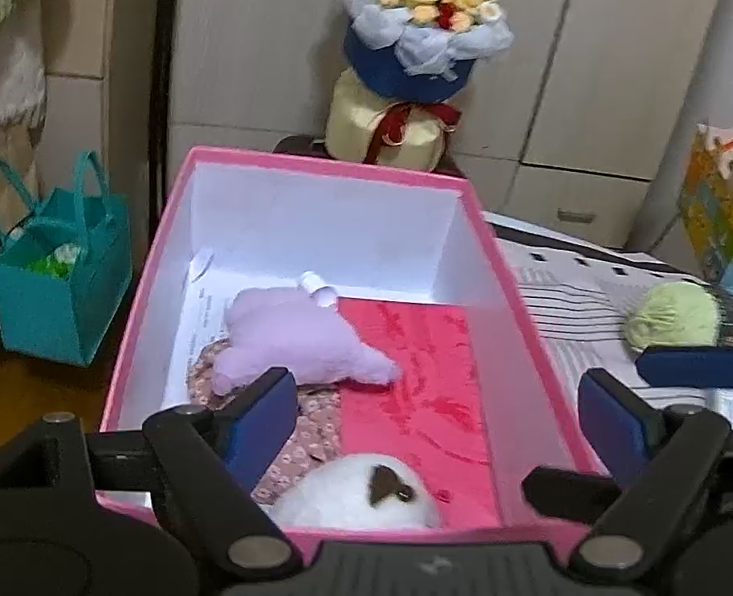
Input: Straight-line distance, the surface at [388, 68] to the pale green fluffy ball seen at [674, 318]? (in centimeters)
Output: 54.1
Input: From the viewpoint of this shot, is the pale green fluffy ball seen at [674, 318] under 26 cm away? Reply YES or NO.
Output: NO
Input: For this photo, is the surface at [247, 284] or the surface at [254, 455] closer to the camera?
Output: surface at [254, 455]
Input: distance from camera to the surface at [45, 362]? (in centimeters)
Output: 117.9
